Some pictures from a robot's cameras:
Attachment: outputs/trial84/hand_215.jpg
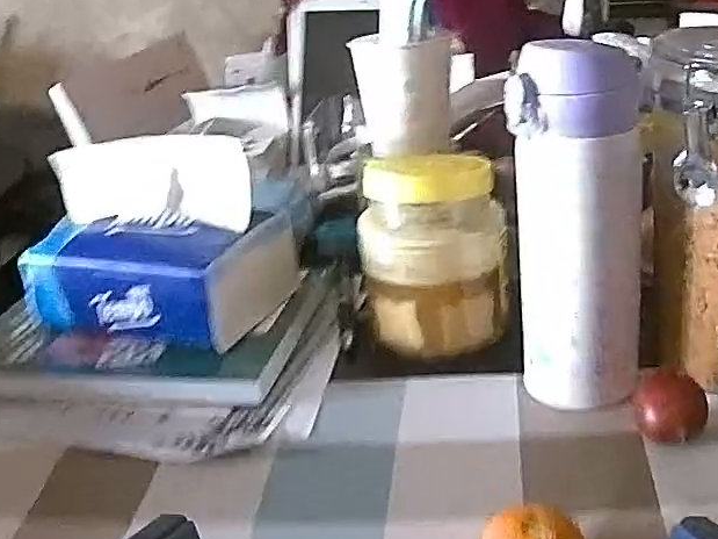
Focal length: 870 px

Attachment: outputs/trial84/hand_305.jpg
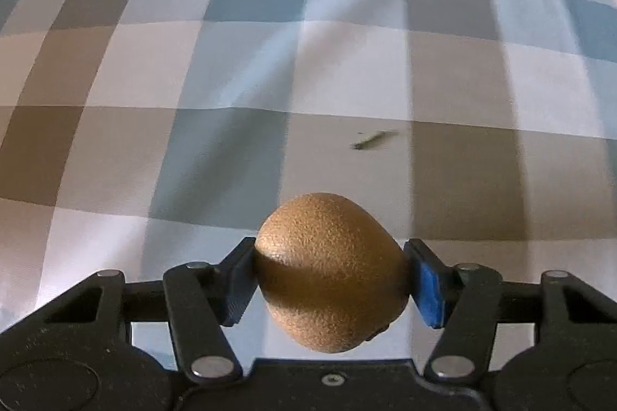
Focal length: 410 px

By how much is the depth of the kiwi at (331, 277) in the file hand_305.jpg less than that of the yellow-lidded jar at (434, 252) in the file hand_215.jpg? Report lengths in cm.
37.1

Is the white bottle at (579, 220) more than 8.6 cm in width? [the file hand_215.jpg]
No.

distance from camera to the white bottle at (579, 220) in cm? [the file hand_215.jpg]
42.1

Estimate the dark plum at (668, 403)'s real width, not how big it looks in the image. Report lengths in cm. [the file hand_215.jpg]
3.8

